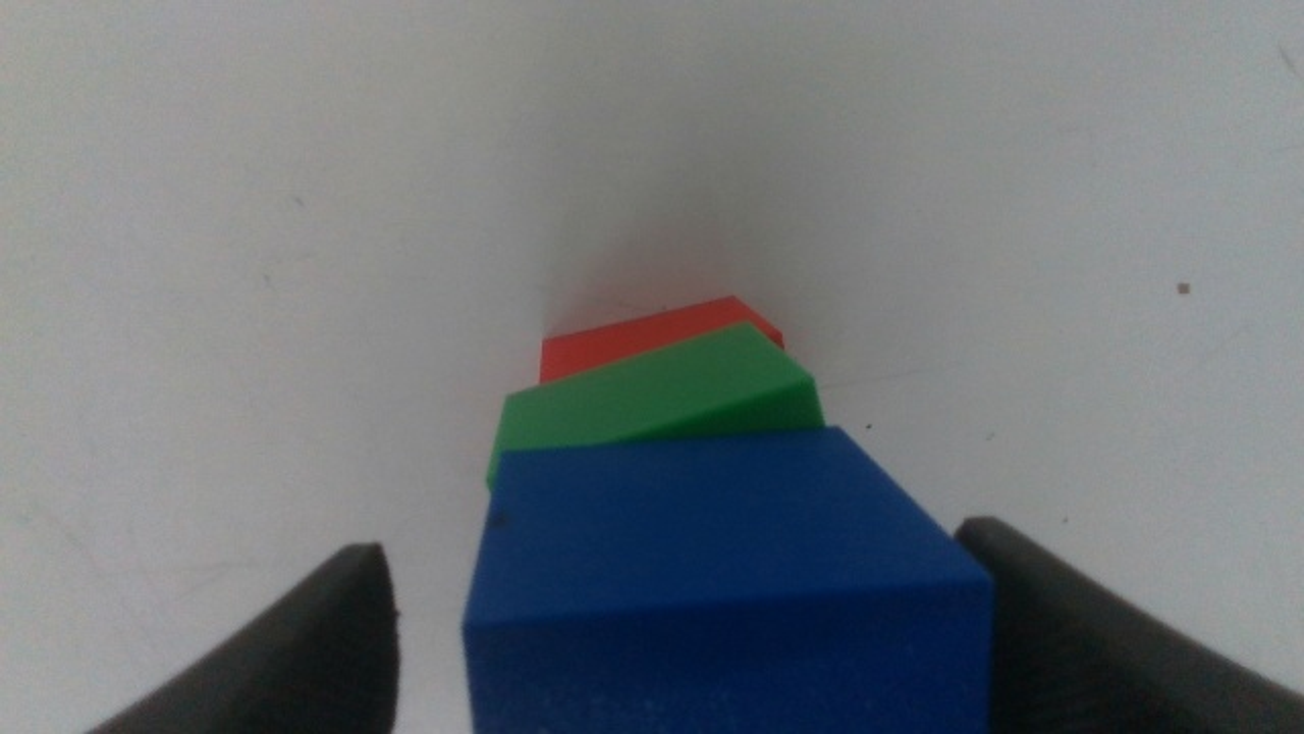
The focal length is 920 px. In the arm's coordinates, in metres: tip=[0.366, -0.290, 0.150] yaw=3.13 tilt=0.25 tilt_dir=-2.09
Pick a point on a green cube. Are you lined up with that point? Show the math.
Green cube: at (642, 408)
Going straight down, the gripper lands at: (691, 593)
Gap right in the image ≈ -0.001 m
Gap up in the image ≈ 0.015 m
Image right, in the arm's axes = (cos(yaw), sin(yaw)) = (cos(3.13), sin(3.13)) = (-1.000, 0.012)
Image up, in the arm's axes = (-sin(yaw), cos(yaw)) = (-0.012, -1.000)
Move = gap right × image right + gap up × image up = -0.001 × (-1.000, 0.012) + 0.015 × (-0.012, -1.000) = (0.001, -0.015) m
New position = tip + move = (0.366, -0.290) + (0.001, -0.015) = (0.367, -0.305) m
Length of the move = √(0.001² + (-0.015)²) = 0.015 m
Lined up (within 0.02 m)? 0.015 < 0.02, so yes
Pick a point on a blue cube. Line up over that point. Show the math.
Blue cube: at (712, 571)
Going straight down, the gripper lands at: (691, 593)
Gap right in the image ≈ 0.000 m
Gap up in the image ≈ 0.007 m
Image right, in the arm's axes = (cos(yaw), sin(yaw)) = (cos(3.13), sin(3.13)) = (-1.000, 0.012)
Image up, in the arm's axes = (-sin(yaw), cos(yaw)) = (-0.012, -1.000)
Move = gap right × image right + gap up × image up = 0.000 × (-1.000, 0.012) + 0.007 × (-0.012, -1.000) = (0.000, -0.007) m
New position = tip + move = (0.366, -0.290) + (0.000, -0.007) = (0.366, -0.297) m
Length of the move = √(0.000² + (-0.007)²) = 0.007 m
Lined up before moving (within 0.02 m)? 0.007 < 0.02, so yes
